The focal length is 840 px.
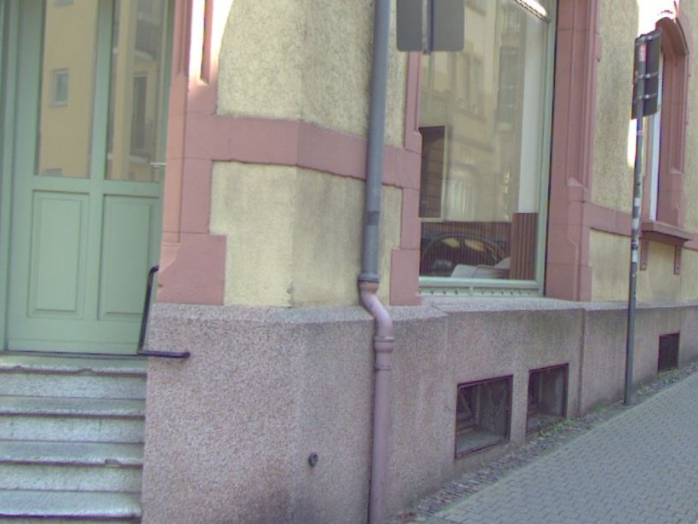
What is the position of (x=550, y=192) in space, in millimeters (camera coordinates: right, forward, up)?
(1718, 7196, 571)

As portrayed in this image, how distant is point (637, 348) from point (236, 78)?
5.53 meters

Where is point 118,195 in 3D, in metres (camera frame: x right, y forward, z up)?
(-1.31, 4.81, 0.37)

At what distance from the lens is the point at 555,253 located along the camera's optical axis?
7147mm

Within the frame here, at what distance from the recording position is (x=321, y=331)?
12.7 ft

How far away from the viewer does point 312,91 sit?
156 inches

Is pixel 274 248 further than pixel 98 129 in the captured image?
No

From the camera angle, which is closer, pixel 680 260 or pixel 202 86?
pixel 202 86

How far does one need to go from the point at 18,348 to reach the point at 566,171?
4.57 metres

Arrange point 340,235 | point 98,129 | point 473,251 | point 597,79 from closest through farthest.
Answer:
point 340,235 < point 98,129 < point 597,79 < point 473,251

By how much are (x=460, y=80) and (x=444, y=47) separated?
5.43 m

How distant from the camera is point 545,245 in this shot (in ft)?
23.6

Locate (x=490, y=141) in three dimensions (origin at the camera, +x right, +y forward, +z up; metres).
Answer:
(1.50, 8.91, 1.22)

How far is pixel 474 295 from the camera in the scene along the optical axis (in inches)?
236

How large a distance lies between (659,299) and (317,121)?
237 inches

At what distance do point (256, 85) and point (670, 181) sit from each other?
284 inches

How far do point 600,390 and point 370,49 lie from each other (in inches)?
158

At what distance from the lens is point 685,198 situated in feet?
32.3

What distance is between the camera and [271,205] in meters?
3.89

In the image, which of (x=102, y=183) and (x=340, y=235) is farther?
(x=102, y=183)

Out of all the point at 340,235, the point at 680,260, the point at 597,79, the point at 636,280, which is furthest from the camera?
the point at 680,260

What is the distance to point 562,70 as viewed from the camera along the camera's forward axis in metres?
7.15

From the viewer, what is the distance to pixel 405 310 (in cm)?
452
